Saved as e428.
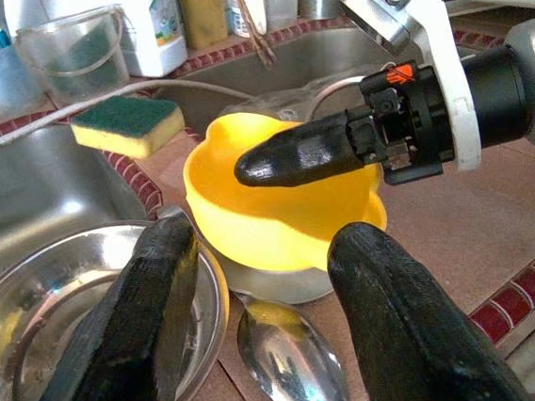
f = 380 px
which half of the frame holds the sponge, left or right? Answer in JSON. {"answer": "left"}
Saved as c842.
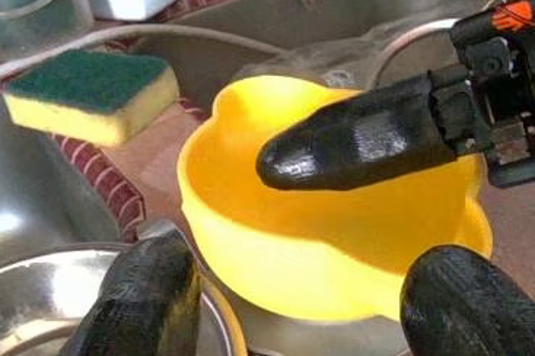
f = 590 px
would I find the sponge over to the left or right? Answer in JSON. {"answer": "left"}
